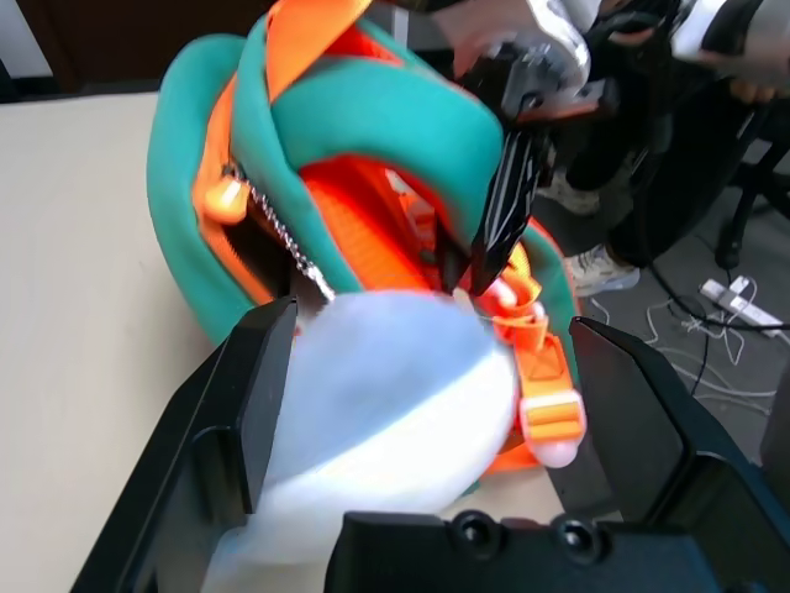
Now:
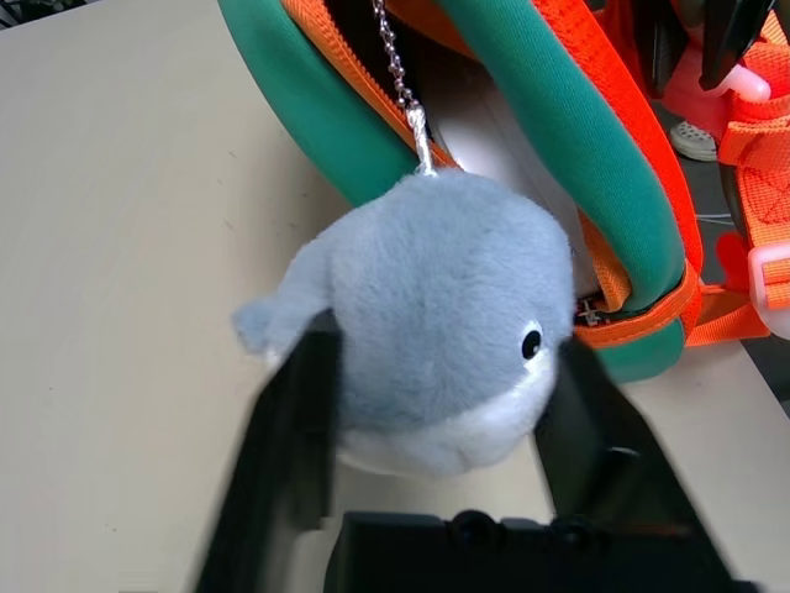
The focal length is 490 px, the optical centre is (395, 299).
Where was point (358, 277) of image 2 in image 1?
hidden
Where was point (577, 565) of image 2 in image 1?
on the gripper
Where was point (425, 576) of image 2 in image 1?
on the gripper
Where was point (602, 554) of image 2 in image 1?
on the gripper
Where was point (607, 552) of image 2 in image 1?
on the gripper
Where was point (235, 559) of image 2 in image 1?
on the gripper
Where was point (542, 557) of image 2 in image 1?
on the gripper
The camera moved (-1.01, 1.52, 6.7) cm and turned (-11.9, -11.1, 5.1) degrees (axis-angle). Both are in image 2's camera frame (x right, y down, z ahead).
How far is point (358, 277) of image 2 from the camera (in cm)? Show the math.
Match in image 1: hidden, so can't triangulate
Depth by eye ≈ 10.5 cm
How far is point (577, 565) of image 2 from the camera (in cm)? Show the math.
Match in image 1: it moves with the camera, so can't triangulate
Depth by eye ≈ 6.0 cm
